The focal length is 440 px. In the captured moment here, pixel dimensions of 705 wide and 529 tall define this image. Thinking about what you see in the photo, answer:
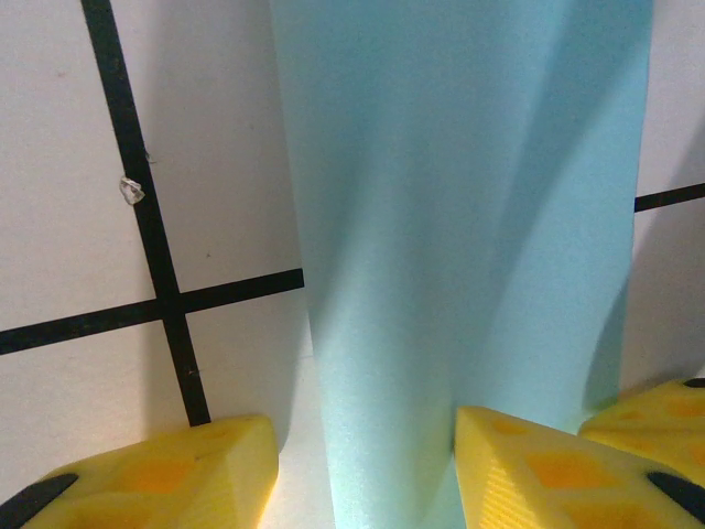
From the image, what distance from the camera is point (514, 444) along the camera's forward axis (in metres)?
0.07

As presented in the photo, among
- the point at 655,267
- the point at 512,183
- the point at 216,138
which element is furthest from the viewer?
the point at 655,267

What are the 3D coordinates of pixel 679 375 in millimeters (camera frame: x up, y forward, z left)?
(-34, 136, -103)

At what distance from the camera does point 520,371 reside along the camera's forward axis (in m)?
0.11

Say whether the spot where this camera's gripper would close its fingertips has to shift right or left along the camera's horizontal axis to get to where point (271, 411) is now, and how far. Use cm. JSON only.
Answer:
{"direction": "left", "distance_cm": 1.8}

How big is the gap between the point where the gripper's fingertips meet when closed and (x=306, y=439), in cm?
1.1

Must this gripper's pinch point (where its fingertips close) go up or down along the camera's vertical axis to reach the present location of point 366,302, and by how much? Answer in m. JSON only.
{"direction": "up", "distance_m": 0.027}

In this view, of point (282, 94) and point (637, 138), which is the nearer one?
point (282, 94)

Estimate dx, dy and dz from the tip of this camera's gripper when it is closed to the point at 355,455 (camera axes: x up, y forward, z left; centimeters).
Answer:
(-0.8, 0.3, 0.0)

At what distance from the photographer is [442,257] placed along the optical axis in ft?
0.30

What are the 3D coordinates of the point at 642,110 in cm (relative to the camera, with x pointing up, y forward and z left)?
(3.8, 10.5, -7.1)

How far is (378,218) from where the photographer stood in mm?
85

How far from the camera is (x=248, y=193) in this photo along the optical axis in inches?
3.07

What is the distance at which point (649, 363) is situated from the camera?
0.13 meters

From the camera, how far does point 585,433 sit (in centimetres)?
11.4

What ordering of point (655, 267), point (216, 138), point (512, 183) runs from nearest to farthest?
1. point (216, 138)
2. point (512, 183)
3. point (655, 267)

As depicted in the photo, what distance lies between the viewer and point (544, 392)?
4.52 inches

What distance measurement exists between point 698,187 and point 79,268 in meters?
0.15

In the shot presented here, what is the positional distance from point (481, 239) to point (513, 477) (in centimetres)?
4.9

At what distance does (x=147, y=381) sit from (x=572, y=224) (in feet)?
0.33

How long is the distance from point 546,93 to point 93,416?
11.0 cm

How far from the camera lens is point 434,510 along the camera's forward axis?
0.11 metres

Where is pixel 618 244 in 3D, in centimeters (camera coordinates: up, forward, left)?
(0.6, 11.3, -7.0)

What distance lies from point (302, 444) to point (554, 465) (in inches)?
1.97

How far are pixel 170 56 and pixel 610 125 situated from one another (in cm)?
9.6

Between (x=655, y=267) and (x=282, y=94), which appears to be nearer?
(x=282, y=94)

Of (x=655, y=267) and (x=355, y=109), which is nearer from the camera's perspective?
(x=355, y=109)
